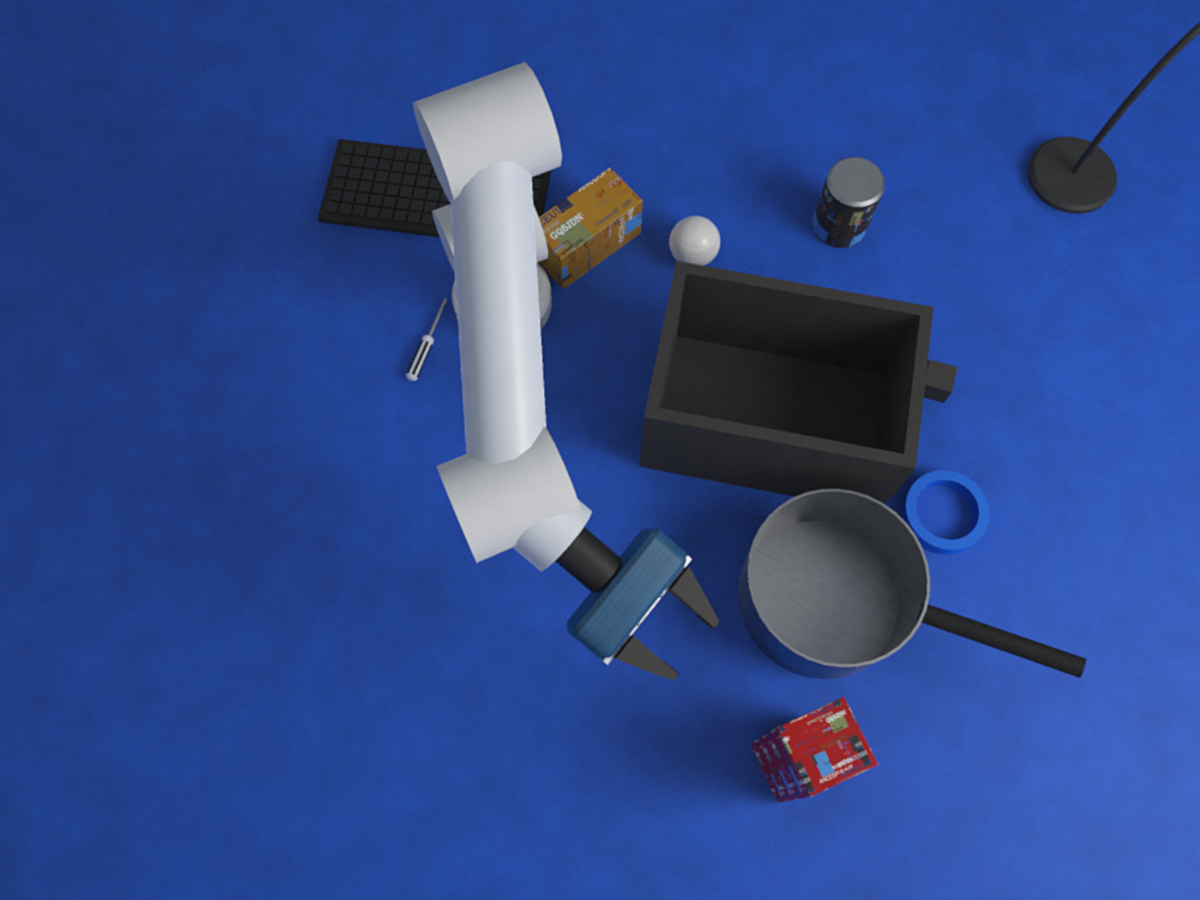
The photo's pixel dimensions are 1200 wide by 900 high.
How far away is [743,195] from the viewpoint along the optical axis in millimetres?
1473

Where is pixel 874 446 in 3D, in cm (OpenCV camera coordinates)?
(34.6, -0.4, 134.5)

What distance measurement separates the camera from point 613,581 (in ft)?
3.246

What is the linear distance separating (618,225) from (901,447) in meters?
0.469

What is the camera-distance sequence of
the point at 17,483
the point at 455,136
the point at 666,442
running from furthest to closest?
the point at 17,483, the point at 666,442, the point at 455,136

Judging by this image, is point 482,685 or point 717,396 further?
point 717,396

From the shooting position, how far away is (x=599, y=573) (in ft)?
3.255

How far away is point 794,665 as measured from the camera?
120.8 cm

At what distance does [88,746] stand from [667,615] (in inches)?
26.97

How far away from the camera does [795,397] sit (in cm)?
136.7

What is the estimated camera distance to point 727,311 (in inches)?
51.42

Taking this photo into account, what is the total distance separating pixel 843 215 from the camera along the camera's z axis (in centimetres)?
136.7

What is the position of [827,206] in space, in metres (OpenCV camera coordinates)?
(0.293, -0.314, 1.377)

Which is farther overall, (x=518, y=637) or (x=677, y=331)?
(x=677, y=331)

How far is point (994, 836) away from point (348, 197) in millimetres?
1132

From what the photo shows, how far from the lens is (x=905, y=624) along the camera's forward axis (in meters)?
1.214

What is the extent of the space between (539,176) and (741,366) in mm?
386
